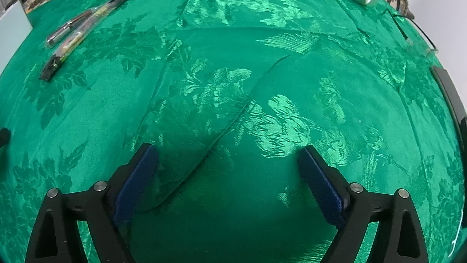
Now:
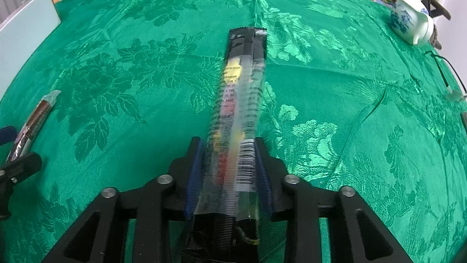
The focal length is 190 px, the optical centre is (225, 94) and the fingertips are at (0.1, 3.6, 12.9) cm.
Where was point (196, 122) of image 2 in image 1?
[126, 81]
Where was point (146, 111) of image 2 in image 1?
[91, 80]
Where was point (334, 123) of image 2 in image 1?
[248, 68]
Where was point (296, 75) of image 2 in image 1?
[217, 34]
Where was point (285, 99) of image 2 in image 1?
[201, 54]
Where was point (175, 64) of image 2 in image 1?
[117, 42]
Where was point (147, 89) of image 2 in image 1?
[93, 64]
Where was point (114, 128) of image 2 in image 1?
[68, 97]
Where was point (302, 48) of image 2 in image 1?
[230, 13]
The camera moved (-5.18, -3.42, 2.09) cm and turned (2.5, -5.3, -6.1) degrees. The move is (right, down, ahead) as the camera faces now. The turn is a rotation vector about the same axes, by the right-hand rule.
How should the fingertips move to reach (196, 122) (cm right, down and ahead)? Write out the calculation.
Match in image 1: (126, 81)
Lens distortion: too large to triangulate
Estimated depth ~ 14.0 cm
Right of the camera = (x - centre x) * depth / focal length = (196 - 225) * 14.0 / 190 = -2.1 cm
Down from the camera = (y - centre y) * depth / focal length = (122 - 94) * 14.0 / 190 = 2.1 cm
From the fingertips = (right, down, depth) - fingertips = (-2.1, 2.1, 14.0) - (0.1, 3.6, 12.9) = (-2.2, -1.5, 1.1) cm
Between the fingers? maybe
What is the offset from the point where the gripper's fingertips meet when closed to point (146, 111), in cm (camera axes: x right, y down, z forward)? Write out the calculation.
Match in image 1: (91, 80)
Lens distortion: too large to triangulate
Estimated depth ~ 14.7 cm
Right of the camera ~ -6.5 cm
Down from the camera ~ 1.3 cm
From the fingertips = (right, down, depth) - fingertips = (-6.5, 1.3, 14.7) - (0.1, 3.6, 12.9) = (-6.6, -2.3, 1.8) cm
Between the fingers? no
